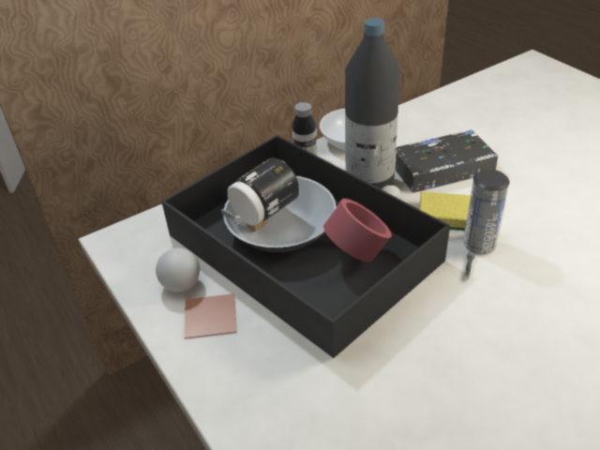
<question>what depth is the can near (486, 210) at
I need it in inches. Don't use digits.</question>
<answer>Thirty-eight inches.</answer>
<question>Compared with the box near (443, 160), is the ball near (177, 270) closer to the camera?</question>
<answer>Yep.</answer>
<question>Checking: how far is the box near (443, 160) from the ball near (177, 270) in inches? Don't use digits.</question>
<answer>Twenty inches.</answer>
